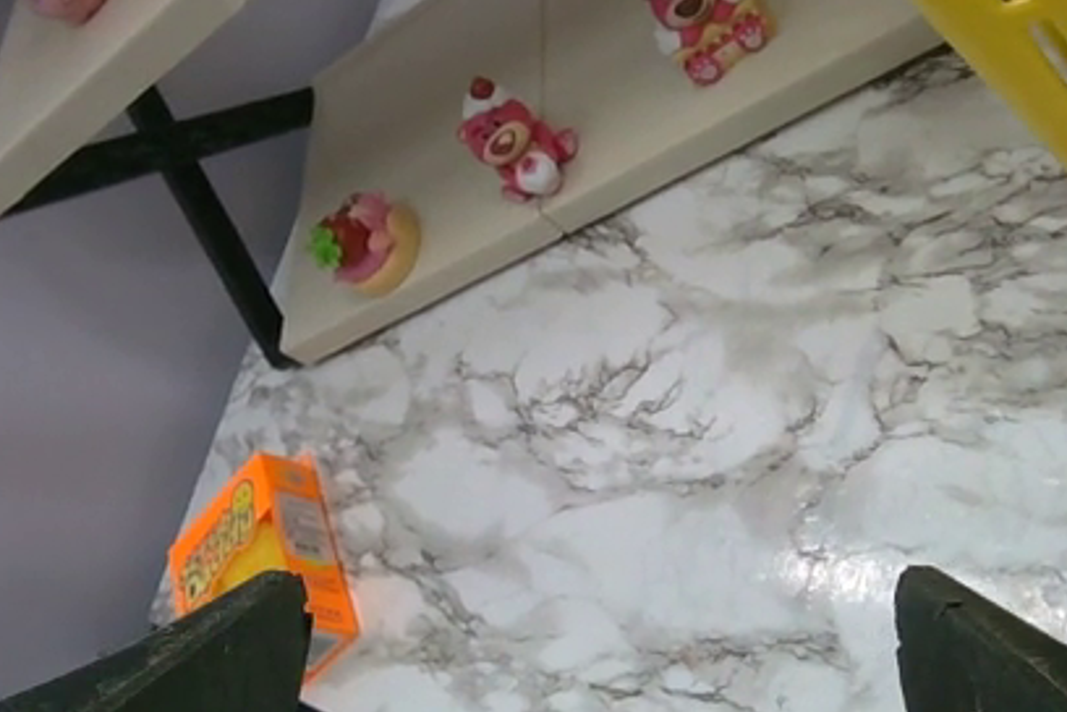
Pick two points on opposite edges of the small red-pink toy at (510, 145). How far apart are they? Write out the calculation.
Real size ≈ 6.0 cm
Edges: (463, 116), (563, 178)
Size in pixels = sqrt((563 - 463)^2 + (178 - 116)^2) = 118 px
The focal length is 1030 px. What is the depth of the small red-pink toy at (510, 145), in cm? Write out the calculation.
Depth = focal length * real size / size in pixels = 1030 * 6.0 / 118 = 52.4 cm
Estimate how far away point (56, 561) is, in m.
0.721
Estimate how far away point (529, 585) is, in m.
0.520
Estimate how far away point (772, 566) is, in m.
0.437
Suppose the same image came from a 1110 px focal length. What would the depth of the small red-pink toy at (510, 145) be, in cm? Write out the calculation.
Depth = focal length * real size / size in pixels = 1110 * 6.0 / 118 = 56.4 cm
